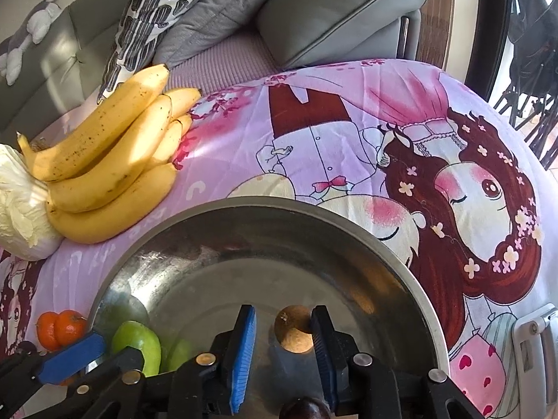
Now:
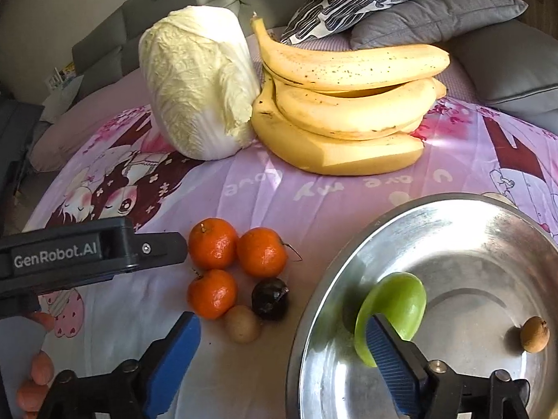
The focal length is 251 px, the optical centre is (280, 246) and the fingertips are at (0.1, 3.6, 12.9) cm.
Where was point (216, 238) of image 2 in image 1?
[46, 329]
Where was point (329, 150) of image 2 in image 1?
[93, 222]
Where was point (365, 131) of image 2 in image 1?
[103, 195]
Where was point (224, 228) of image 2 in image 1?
[50, 318]
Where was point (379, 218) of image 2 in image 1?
[105, 281]
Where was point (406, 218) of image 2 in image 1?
[125, 269]
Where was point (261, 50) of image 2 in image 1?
[29, 165]
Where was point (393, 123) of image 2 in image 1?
[122, 174]
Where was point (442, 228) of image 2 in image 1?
[171, 258]
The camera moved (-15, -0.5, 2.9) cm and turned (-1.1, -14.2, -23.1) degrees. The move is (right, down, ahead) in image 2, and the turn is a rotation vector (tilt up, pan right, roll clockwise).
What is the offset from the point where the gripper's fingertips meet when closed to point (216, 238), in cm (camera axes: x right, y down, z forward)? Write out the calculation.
In image 1: (46, 329)
Lens distortion: too large to triangulate
Depth ≈ 17.4 cm
Right of the camera ≈ -4.6 cm
Down from the camera ≈ -0.6 cm
Offset = (right, down, depth) − fingertips = (-4.6, -0.6, 17.4) − (0.1, 3.6, 12.9) = (-4.7, -4.2, 4.5) cm
Between the fingers? no
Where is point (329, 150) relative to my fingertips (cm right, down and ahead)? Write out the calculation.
In image 1: (93, 222)
Lens distortion: too large to triangulate
Depth ≈ 20.5 cm
Right of the camera ≈ 4.2 cm
Down from the camera ≈ -8.3 cm
Offset = (right, down, depth) − fingertips = (4.2, -8.3, 20.5) − (0.1, 3.6, 12.9) = (4.1, -11.9, 7.6) cm
Between the fingers? no
